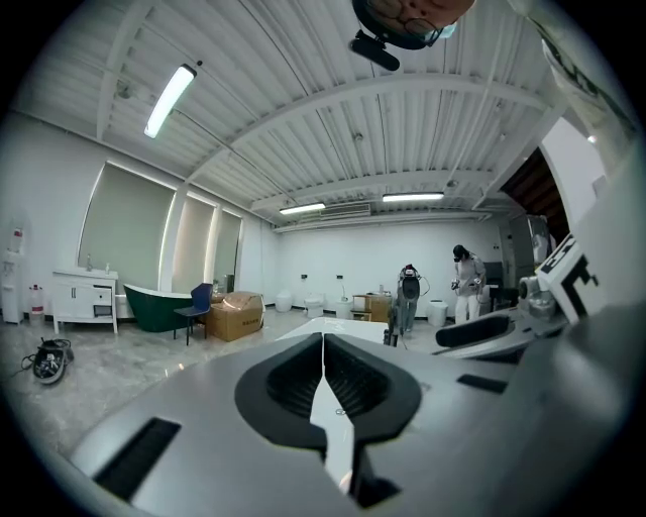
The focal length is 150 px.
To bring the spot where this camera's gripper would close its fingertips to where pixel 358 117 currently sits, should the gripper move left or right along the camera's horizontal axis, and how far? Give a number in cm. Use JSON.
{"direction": "right", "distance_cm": 46.6}

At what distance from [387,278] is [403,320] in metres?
1.408

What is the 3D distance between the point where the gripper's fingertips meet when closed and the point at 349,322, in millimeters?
1600

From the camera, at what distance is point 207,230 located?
3.163 meters

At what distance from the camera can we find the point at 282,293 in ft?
14.771

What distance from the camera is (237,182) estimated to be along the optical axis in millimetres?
2970

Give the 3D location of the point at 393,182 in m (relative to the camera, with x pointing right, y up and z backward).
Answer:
(1.333, 1.421, -2.537)

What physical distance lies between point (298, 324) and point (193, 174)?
12.559 ft

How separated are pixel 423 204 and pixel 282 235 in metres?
4.647

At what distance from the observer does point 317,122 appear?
5.377 feet

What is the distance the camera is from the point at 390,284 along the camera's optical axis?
3892mm

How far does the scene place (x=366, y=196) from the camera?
11.429ft

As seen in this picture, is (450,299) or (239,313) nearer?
(239,313)

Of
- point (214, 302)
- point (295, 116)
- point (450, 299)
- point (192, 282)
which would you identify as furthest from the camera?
point (450, 299)

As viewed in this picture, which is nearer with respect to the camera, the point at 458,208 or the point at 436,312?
the point at 436,312

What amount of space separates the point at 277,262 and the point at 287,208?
227.2 centimetres

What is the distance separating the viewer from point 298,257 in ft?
16.589

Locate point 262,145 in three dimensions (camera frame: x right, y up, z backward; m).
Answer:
(-0.938, 1.789, -2.023)

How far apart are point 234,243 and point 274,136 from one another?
3051 millimetres

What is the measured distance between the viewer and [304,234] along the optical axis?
5.113 metres

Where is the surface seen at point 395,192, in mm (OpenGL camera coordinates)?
(1702, 1529, -3192)

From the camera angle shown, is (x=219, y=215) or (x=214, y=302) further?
(x=219, y=215)

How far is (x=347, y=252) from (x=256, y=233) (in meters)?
2.863

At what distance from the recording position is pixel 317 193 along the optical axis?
3.115 meters

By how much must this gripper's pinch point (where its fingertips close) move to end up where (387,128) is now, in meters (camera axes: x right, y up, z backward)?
(0.887, 1.833, -1.521)

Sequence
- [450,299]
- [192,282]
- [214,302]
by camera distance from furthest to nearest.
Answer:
[450,299]
[192,282]
[214,302]

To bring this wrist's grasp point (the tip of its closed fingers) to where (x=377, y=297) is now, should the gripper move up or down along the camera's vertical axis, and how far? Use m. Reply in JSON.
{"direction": "down", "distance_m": 0.801}
